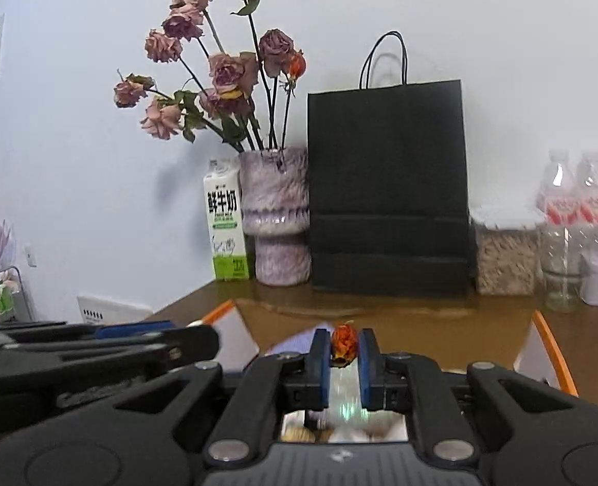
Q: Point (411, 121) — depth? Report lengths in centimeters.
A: about 53.2 cm
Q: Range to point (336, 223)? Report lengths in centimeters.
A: about 62.1 cm
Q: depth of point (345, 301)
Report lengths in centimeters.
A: about 59.7 cm
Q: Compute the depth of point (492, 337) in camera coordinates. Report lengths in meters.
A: about 0.332 m
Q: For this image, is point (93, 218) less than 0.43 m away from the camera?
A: no
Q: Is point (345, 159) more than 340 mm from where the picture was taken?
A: yes
